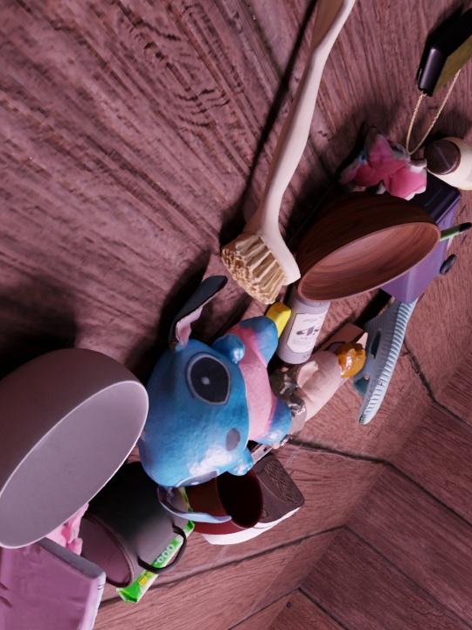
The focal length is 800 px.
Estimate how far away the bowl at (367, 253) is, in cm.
77.7
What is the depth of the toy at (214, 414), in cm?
71.0
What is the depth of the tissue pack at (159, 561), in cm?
82.7
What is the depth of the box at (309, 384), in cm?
111.2
